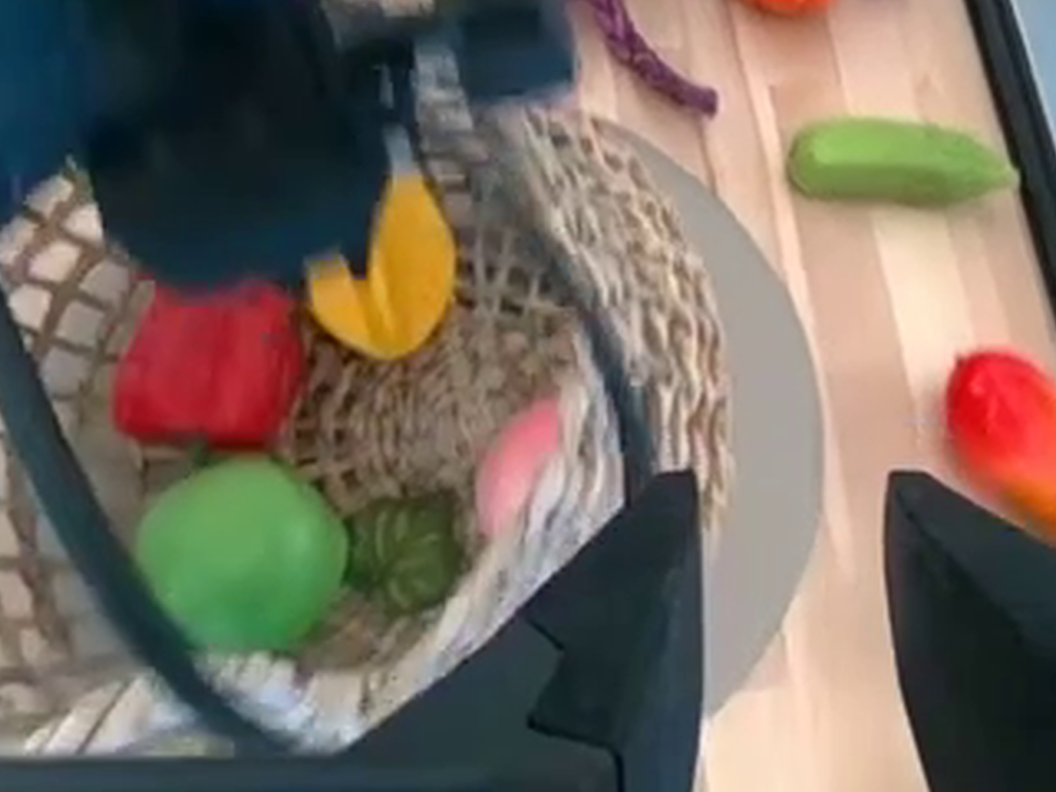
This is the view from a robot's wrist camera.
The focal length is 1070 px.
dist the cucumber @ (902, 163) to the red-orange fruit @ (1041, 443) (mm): 174
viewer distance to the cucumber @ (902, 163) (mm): 599
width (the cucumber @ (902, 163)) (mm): 49
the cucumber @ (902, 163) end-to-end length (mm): 132
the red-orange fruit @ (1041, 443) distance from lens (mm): 533
